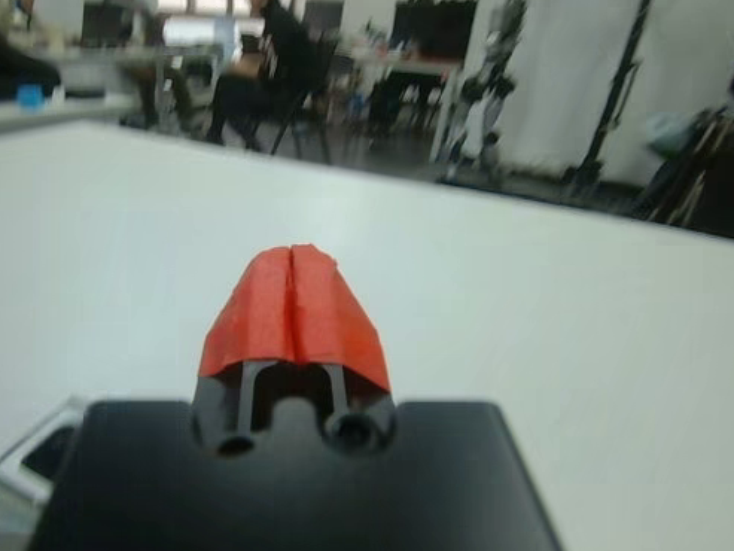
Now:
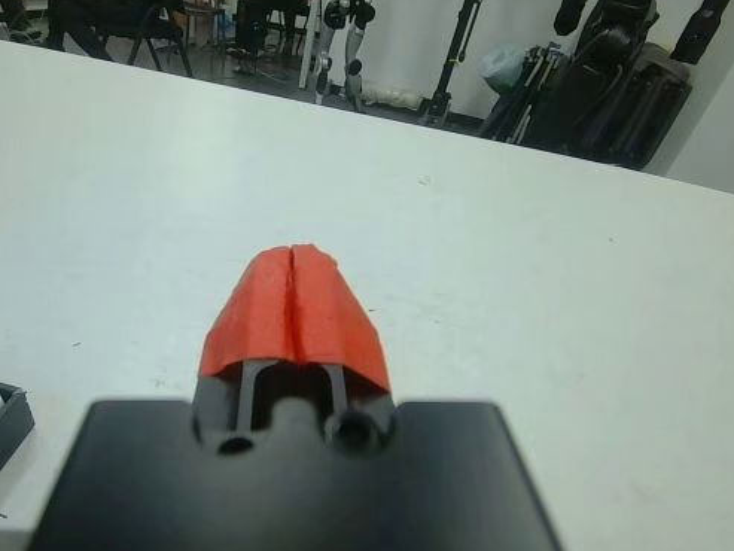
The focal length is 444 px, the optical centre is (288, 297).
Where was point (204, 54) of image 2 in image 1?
[340, 131]
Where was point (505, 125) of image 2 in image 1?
[671, 196]
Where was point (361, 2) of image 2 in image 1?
[500, 76]
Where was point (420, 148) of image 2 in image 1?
[584, 241]
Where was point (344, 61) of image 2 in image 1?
[481, 133]
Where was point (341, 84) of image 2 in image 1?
[476, 155]
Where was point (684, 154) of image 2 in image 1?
out of view
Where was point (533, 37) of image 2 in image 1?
[702, 102]
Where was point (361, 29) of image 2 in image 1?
[500, 101]
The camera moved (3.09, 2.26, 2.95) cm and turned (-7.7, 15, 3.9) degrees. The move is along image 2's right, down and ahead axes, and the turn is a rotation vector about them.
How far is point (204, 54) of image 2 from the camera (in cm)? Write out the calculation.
Match in image 1: (340, 131)
Lens distortion: small
With the camera's turn undone = (340, 131) rotated by (7.7, -15, -3.9) degrees = (208, 58)
Disparity in x = 208 - 204 = 4 px, too small to triangulate
Depth ≈ 363.7 cm
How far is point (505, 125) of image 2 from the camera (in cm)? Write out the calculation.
Match in image 1: (671, 196)
Lens distortion: small
With the camera's turn undone = (671, 196) rotated by (7.7, -15, -3.9) degrees = (505, 133)
Disparity in y = 133 - 125 = 8 px, too small to triangulate
Depth ≈ 251.1 cm
